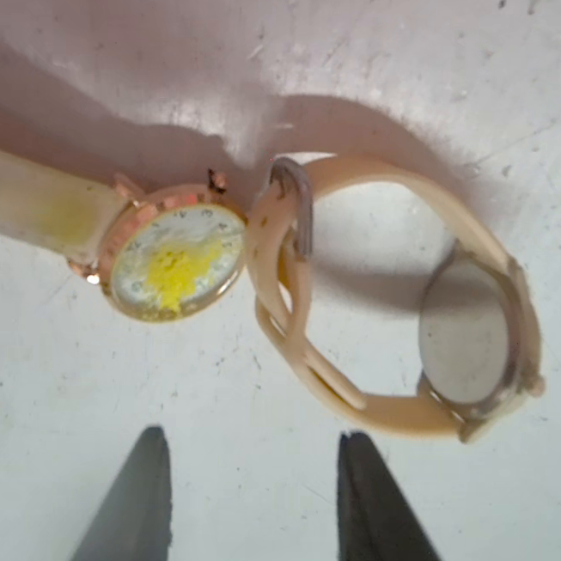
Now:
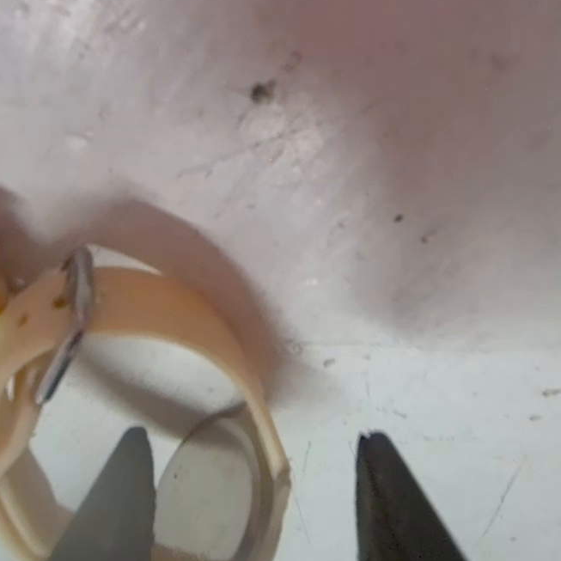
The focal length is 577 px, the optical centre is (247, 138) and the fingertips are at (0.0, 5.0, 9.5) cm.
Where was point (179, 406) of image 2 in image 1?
[404, 277]
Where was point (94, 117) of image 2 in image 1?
[255, 40]
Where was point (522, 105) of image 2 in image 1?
out of view
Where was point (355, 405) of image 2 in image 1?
[547, 203]
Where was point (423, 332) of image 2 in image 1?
out of view
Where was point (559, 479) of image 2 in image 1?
out of view
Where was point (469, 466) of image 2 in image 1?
out of view
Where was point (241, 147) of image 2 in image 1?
[362, 7]
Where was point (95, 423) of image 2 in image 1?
[345, 327]
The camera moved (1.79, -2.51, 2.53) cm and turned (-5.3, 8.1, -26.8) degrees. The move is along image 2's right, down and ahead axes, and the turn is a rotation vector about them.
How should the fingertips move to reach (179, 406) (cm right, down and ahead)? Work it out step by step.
Match in image 1: (404, 277)
Lens distortion: small
With the camera's turn undone = (404, 277) rotated by (5.3, -8.1, 26.8) degrees = (256, 256)
Shift in y = 256 - 406 = -150 px
Pixels from centre = 256 - 138 = 118 px
Depth = (focal length * move down - pixels from centre * move ahead) / shift = (577 * (-2.51) - 118 * 2.53) / (-150) = (-1448.27 - 298.54) / (-150) = -1746.81 / (-150) = 11.6 cm
Right of the camera ~ -1.4 cm
Down from the camera ~ 5.1 cm
From the fingertips = (right, down, depth) - fingertips = (-1.4, 5.1, 11.6) - (0.0, 5.0, 9.5) = (-1.4, 0.1, 2.1) cm
Would closing now pinch that exact spot? no
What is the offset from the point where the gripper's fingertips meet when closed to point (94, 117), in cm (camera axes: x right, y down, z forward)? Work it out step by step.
Match in image 1: (255, 40)
Lens distortion: small
With the camera's turn undone = (255, 40) rotated by (5.3, -8.1, 26.8) degrees = (232, -19)
Shift in x = 232 - 94 = 138 px
Pixels from centre = 232 - 247 = -15 px
Depth = (focal length * move right - pixels from centre * move ahead) / shift = (577 * 1.79 - (-15) * 2.53) / 138 = (1032.83 - (-37.95)) / 138 = 1070.78 / 138 = 7.8 cm
Right of the camera = (x - centre x) * depth / focal length = (94 - 247) * 7.8 / 577 = -2.1 cm
Down from the camera = (y - centre y) * depth / focal length = (117 - 138) * 7.8 / 577 = -0.3 cm
From the fingertips = (right, down, depth) - fingertips = (-2.1, -0.3, 7.8) - (0.0, 5.0, 9.5) = (-2.1, -5.3, -1.7) cm
Would closing now pinch that exact spot? no
